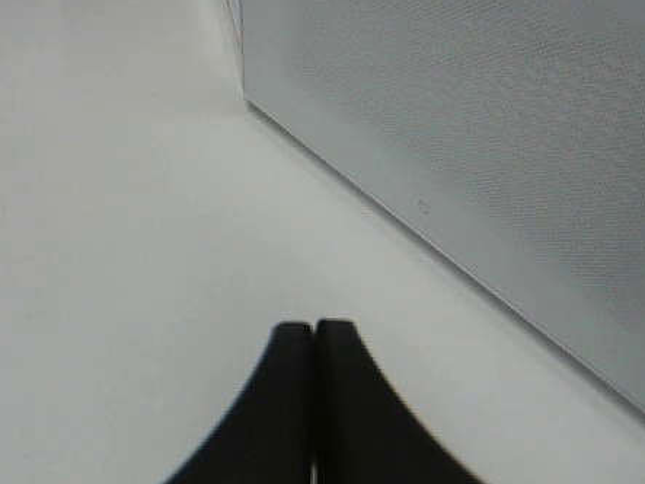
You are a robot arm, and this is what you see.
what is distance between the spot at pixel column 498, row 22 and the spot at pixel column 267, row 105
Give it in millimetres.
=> 210
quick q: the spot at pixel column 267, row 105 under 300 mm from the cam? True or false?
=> False.
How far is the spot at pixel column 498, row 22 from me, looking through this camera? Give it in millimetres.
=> 296
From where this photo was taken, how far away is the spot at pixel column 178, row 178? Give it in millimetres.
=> 457
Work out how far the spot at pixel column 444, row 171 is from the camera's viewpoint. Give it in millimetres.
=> 376
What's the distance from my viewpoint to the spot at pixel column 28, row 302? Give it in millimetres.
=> 398
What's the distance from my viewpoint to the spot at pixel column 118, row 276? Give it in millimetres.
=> 412
